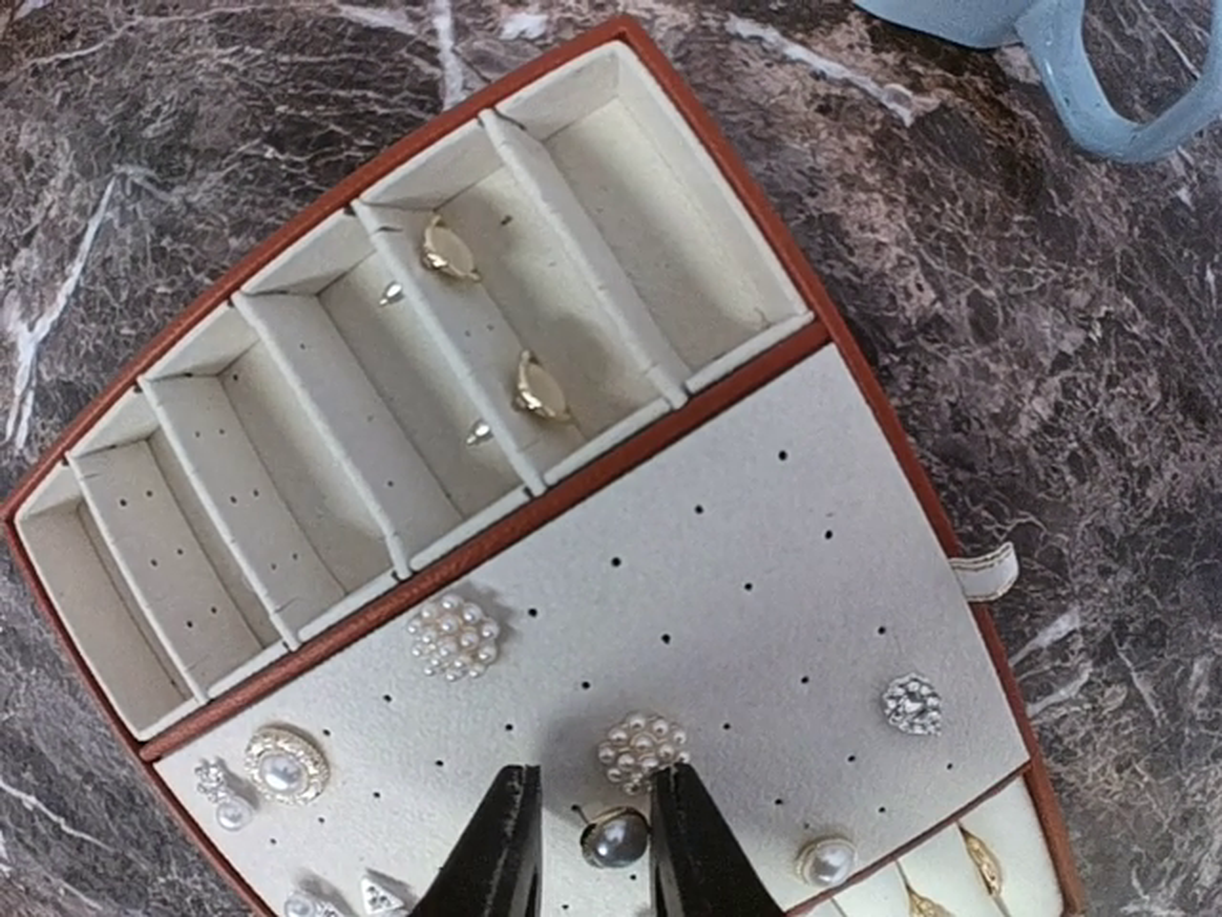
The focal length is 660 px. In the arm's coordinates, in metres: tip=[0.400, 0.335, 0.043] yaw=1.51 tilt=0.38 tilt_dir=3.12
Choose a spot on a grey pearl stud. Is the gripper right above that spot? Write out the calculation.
Grey pearl stud: pixel (615, 837)
Going straight down, the gripper lands at: (596, 779)
Error right in the picture ≈ 0.003 m
Error up in the picture ≈ -0.008 m
Picture right, in the arm's axes = (cos(yaw), sin(yaw)) = (cos(1.51), sin(1.51)) = (0.061, 0.998)
Picture up, in the arm's axes = (-sin(yaw), cos(yaw)) = (-0.998, 0.061)
Move = error right × picture right + error up × picture up = 0.003 × (0.061, 0.998) + (-0.008) × (-0.998, 0.061) = (0.008, 0.003) m
New position = tip + move = (0.400, 0.335) + (0.008, 0.003) = (0.408, 0.338) m
Distance to move = √(0.008² + 0.003²) = 0.009 m
Lined up (within 0.02 m)? 0.009 < 0.02, so yes
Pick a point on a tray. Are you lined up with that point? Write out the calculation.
Tray: pixel (802, 554)
Going straight down, the gripper lands at: (596, 779)
Error right in the picture ≈ 0.031 m
Error up in the picture ≈ 0.038 m
Picture right, in the arm's axes = (cos(yaw), sin(yaw)) = (cos(1.51), sin(1.51)) = (0.061, 0.998)
Picture up, in the arm's axes = (-sin(yaw), cos(yaw)) = (-0.998, 0.061)
Move = error right × picture right + error up × picture up = 0.031 × (0.061, 0.998) + 0.038 × (-0.998, 0.061) = (-0.036, 0.033) m
New position = tip + move = (0.400, 0.335) + (-0.036, 0.033) = (0.364, 0.368) m
Distance to move = √((-0.036)² + 0.033²) = 0.049 m
Lined up (within 0.02 m)? 0.049 ≥ 0.02, so no
